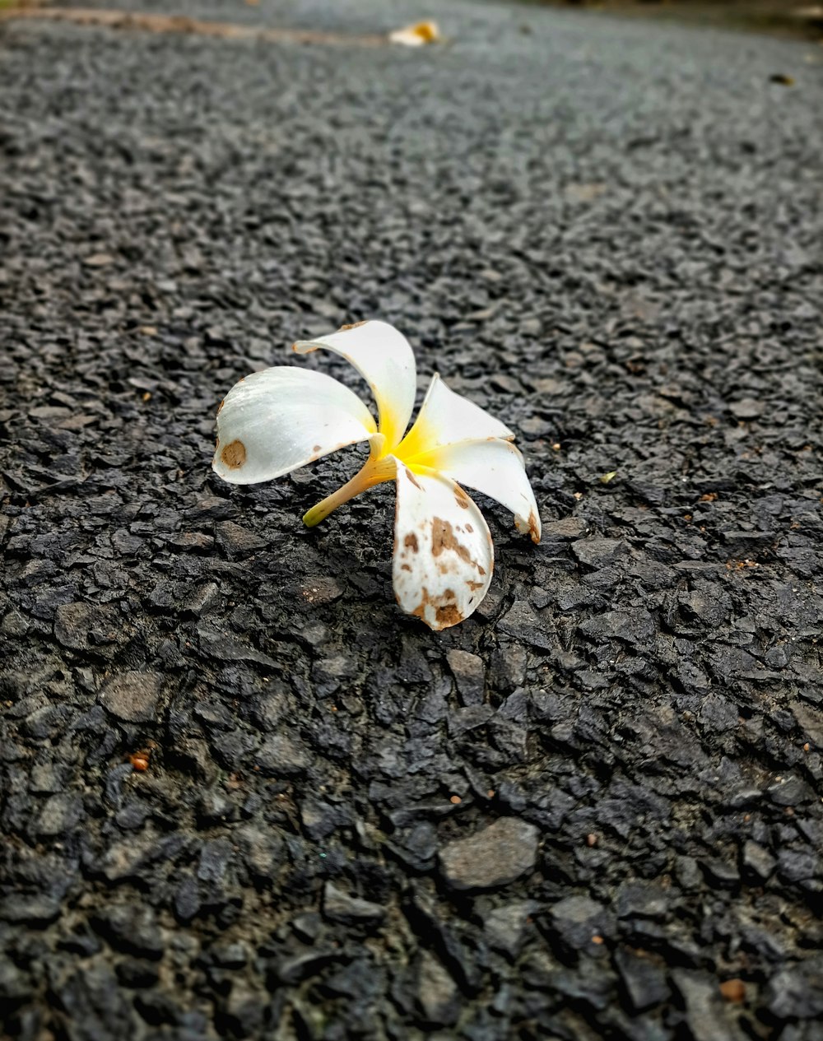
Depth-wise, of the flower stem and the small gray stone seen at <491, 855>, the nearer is the small gray stone.
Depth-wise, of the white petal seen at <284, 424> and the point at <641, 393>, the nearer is the white petal seen at <284, 424>.
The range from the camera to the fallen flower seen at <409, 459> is 26.3 cm.
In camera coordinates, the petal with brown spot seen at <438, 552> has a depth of 24.5 cm.
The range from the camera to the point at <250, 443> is 24.8 cm.
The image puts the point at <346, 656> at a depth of 25.3 cm.
